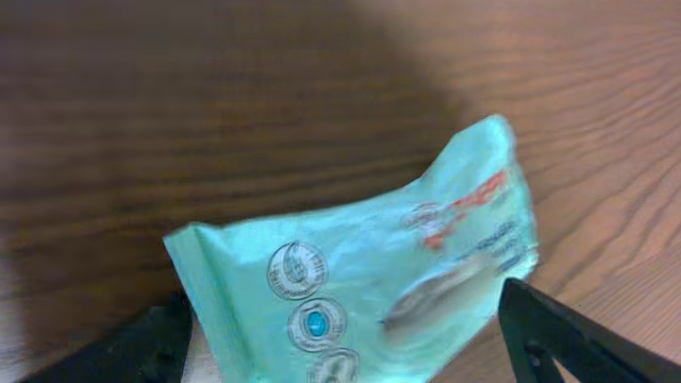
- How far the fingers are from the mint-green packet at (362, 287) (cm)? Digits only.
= 1.1
